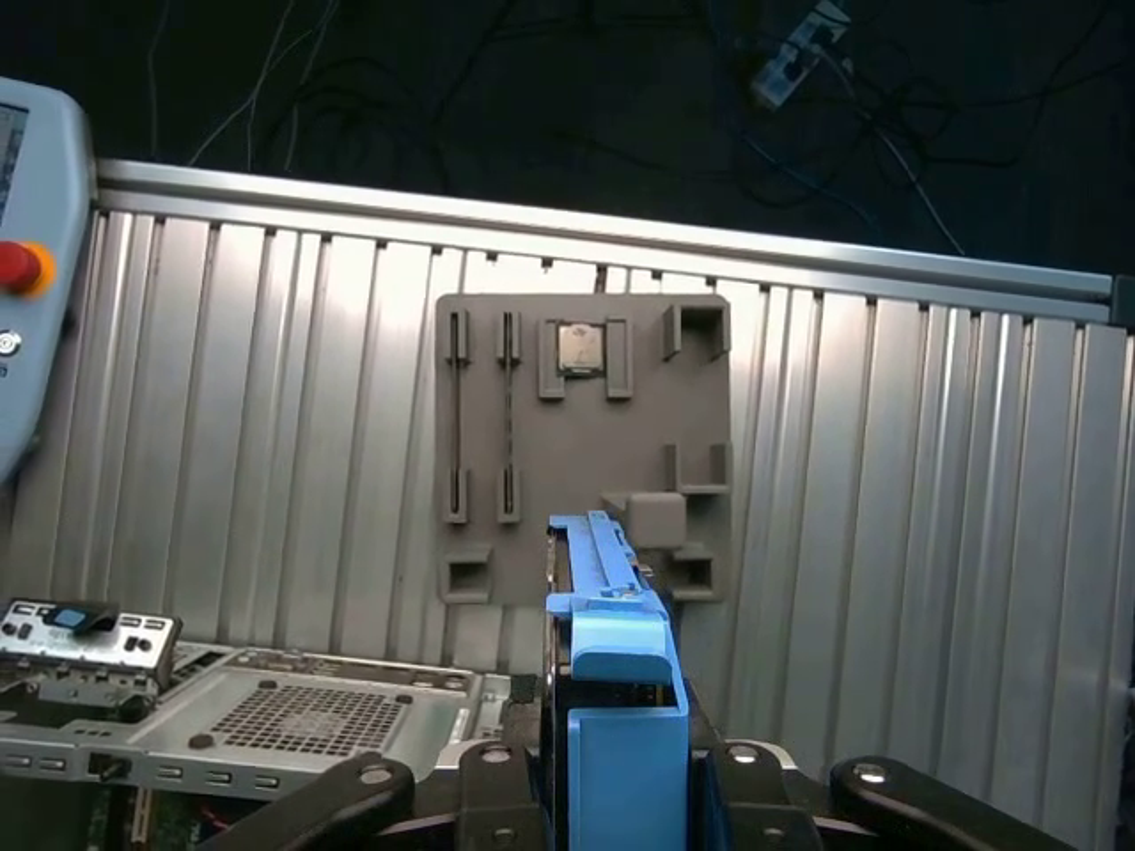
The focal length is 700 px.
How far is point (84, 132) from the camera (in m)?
0.473
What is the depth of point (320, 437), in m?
0.497
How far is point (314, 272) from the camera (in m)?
0.500
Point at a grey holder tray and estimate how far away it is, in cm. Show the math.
Location: (586, 403)
Opposite edges: (437, 449), (729, 449)
Apparent size = 729 - 437 = 292 px
True size ≈ 20.0 cm
Depth = focal length · true size / apparent size = 700 · 20.0 / 292 = 47.9 cm
